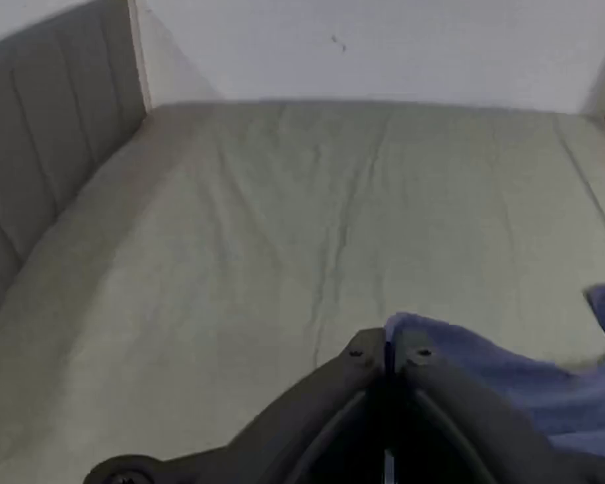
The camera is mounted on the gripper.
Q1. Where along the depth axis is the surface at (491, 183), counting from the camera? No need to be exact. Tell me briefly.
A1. Estimated at 681 mm.

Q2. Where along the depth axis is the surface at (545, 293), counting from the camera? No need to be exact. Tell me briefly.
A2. Estimated at 475 mm.

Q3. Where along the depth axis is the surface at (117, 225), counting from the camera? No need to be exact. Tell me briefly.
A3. Estimated at 666 mm.

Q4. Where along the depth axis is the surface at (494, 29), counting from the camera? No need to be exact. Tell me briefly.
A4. Estimated at 816 mm.

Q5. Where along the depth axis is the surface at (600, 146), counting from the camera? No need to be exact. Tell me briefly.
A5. Estimated at 777 mm.

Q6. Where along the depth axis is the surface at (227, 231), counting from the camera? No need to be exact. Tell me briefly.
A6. Estimated at 635 mm.

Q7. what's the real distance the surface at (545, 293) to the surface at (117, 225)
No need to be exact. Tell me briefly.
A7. It's about 735 mm.

